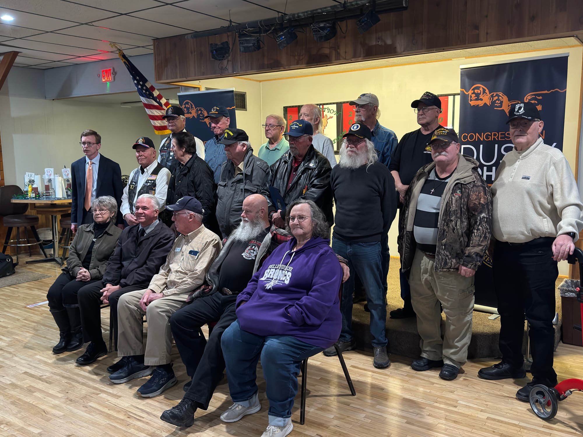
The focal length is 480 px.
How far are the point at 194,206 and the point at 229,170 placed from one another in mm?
699

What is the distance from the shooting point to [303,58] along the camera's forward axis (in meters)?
5.34

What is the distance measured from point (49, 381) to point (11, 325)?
1555mm

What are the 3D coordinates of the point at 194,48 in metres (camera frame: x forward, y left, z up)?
(6.19, 1.25, 2.20)

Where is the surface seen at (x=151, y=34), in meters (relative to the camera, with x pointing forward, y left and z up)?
(6.13, 1.80, 2.37)

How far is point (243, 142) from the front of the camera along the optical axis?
3.89 meters

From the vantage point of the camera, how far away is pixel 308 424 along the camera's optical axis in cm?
277

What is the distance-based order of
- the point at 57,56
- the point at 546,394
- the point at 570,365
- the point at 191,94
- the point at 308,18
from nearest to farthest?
the point at 546,394 < the point at 570,365 < the point at 308,18 < the point at 191,94 < the point at 57,56

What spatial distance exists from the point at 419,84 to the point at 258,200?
12.2 ft

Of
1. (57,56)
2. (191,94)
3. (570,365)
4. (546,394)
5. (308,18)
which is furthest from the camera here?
(57,56)

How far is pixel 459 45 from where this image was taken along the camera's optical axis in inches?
171

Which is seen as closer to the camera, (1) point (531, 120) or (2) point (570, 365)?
(1) point (531, 120)

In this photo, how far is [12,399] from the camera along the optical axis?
125 inches

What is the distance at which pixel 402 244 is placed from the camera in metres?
3.50

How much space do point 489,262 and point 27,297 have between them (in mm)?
5078

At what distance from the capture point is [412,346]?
3.66 m

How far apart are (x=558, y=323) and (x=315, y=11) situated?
3.61m

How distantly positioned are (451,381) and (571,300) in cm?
135

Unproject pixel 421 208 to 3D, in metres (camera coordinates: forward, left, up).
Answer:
(3.27, -0.90, 0.07)

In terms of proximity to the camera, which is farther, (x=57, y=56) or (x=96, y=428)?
(x=57, y=56)

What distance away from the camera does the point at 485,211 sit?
303 centimetres

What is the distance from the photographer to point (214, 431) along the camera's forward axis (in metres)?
2.73

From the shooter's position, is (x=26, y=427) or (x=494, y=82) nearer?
(x=26, y=427)
